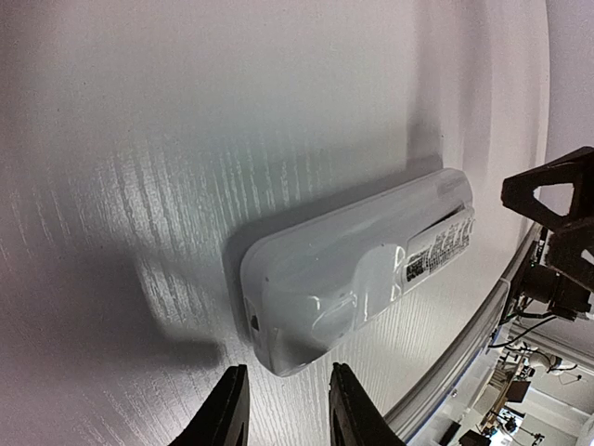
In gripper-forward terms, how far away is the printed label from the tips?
4.4 cm
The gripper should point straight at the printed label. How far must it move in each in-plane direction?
6.5 cm to the right, 2.2 cm up
